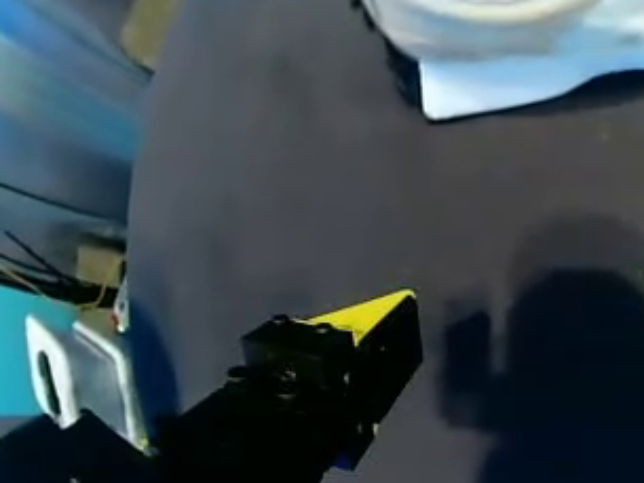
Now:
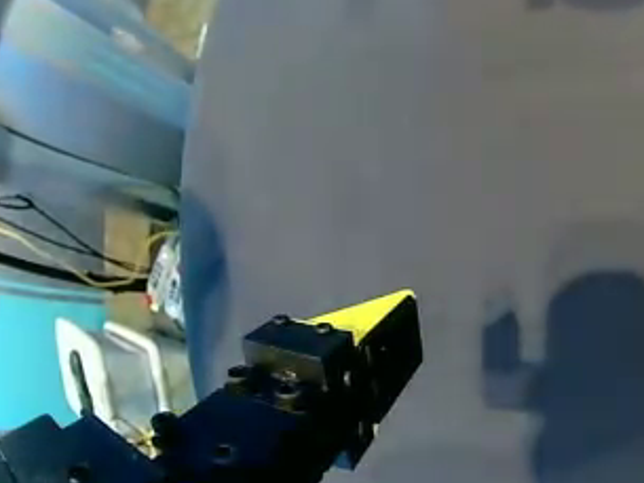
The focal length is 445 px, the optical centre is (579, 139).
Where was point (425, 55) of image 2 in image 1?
[378, 220]
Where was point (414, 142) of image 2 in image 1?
hidden
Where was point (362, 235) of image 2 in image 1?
hidden
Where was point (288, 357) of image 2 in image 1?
on the gripper
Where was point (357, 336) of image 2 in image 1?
on the gripper
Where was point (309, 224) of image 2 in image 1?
hidden
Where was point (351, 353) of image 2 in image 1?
on the gripper
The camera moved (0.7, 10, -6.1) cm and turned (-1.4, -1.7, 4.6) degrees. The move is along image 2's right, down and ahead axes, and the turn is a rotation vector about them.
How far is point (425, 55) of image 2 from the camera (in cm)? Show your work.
In image 1: (378, 220)
Lens distortion: too large to triangulate
Depth ≈ 27.7 cm
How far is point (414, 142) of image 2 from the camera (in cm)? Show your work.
In image 1: hidden, so can't triangulate
Depth ≈ 26.2 cm
